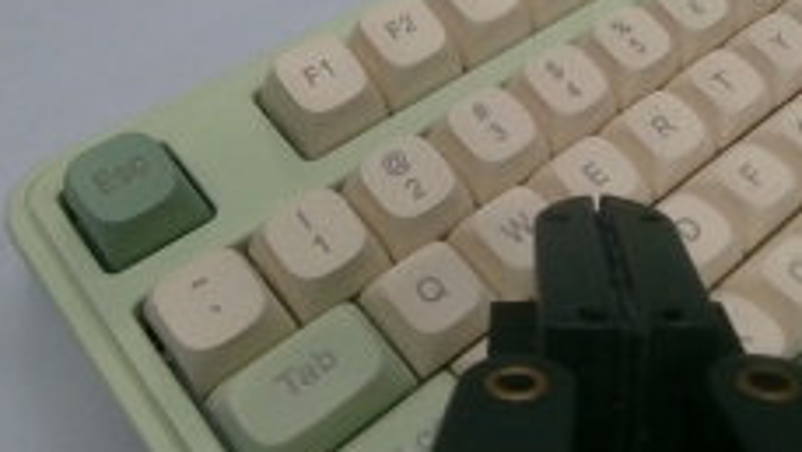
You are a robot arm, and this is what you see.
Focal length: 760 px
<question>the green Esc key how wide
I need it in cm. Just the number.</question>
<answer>1.9</answer>
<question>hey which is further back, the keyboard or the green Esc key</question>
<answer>keyboard</answer>
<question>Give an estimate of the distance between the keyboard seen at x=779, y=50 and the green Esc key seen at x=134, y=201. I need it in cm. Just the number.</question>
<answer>12.9</answer>
